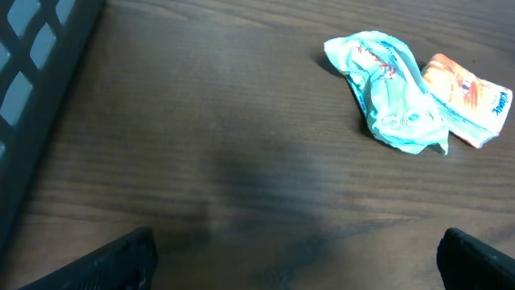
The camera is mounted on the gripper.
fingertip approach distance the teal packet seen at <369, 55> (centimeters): 16.1
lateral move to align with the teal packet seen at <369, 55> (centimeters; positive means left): -5.9
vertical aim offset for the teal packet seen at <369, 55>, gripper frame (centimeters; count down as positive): -3.2
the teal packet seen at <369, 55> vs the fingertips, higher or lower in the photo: higher
